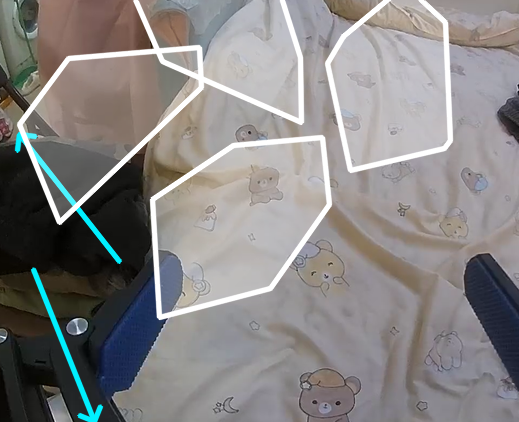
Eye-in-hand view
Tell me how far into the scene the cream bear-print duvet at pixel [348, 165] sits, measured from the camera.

45.8 centimeters

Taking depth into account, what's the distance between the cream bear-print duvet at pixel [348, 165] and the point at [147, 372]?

36.8 centimeters

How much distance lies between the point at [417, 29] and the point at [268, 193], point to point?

90.1 centimeters

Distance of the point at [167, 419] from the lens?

23.2 centimeters

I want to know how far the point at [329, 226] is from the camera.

38.0 centimeters

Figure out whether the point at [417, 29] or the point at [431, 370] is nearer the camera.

the point at [431, 370]

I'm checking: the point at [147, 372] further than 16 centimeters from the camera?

yes

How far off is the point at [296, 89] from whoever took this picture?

57.8 centimeters

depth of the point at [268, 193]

40.4 centimeters

